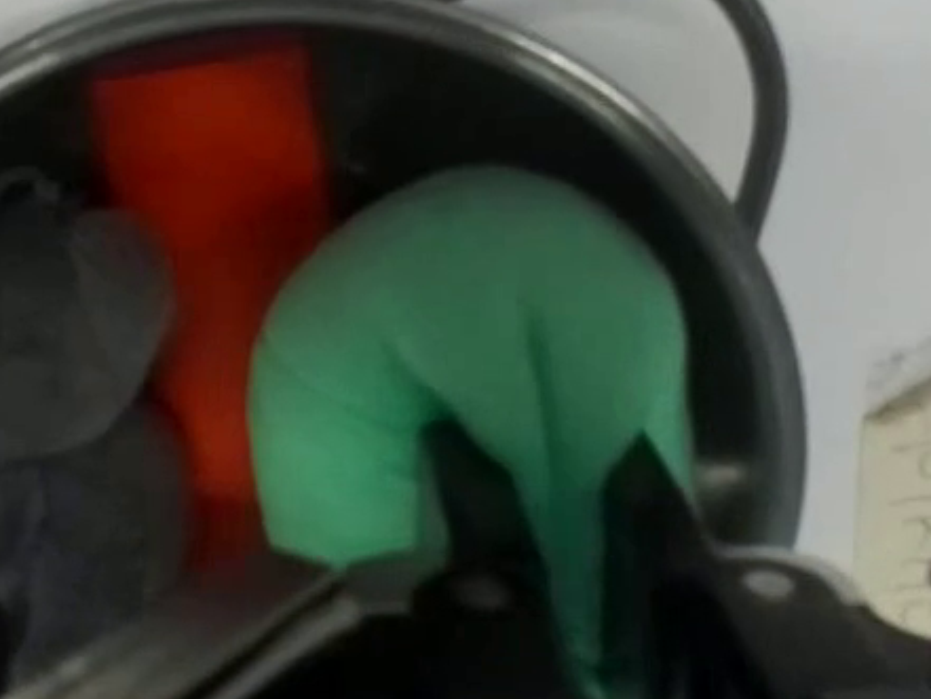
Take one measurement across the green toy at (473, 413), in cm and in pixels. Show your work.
True size: about 4.6 cm
Edge pixels: (253, 359), (688, 466)
Size in pixels = sqrt((688 - 253)^2 + (466 - 359)^2) = 448 px
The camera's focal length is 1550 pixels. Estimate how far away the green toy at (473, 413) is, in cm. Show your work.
Depth = focal length * true size / size in pixels = 1550 * 4.6 / 448 = 15.9 cm
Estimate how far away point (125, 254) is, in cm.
18.0
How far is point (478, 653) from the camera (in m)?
0.118
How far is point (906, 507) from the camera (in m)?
0.236
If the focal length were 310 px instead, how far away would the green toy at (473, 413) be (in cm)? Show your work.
Depth = focal length * true size / size in pixels = 310 * 4.6 / 448 = 3.2 cm
